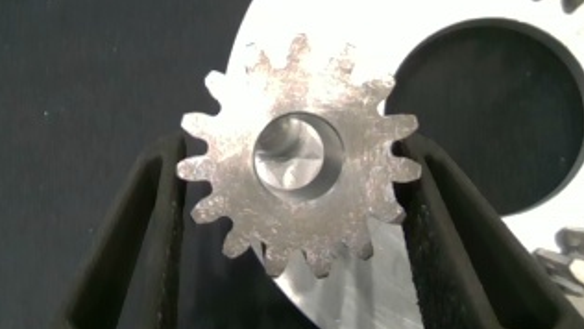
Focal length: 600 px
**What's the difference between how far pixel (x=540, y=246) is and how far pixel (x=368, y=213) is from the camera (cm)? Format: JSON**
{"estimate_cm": 5.1}

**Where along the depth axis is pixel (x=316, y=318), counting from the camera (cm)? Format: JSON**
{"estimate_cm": 15.9}

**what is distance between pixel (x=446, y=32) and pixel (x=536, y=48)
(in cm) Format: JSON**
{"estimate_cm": 2.3}

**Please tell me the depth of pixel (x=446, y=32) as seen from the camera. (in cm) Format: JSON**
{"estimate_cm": 16.3}

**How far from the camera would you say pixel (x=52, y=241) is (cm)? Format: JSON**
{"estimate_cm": 17.7}

